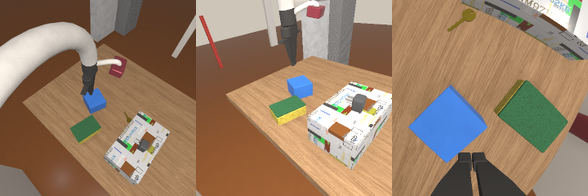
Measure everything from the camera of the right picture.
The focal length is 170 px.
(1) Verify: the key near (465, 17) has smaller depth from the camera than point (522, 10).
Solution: no
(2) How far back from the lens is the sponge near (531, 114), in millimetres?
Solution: 246
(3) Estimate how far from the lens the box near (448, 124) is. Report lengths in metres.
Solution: 0.215
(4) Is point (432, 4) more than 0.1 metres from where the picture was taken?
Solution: yes
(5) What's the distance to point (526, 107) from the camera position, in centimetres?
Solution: 24.3
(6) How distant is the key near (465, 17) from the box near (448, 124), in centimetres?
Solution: 16.2
